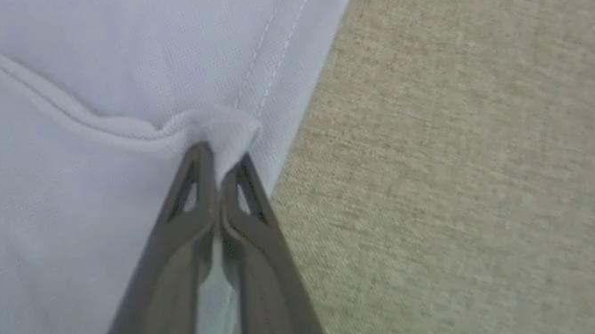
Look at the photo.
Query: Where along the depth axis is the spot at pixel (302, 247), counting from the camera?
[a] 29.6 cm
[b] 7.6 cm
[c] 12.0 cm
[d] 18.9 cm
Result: c
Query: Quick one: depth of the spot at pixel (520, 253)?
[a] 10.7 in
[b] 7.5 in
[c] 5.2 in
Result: c
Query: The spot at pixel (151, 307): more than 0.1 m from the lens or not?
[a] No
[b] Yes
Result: a
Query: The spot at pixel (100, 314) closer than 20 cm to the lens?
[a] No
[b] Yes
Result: b
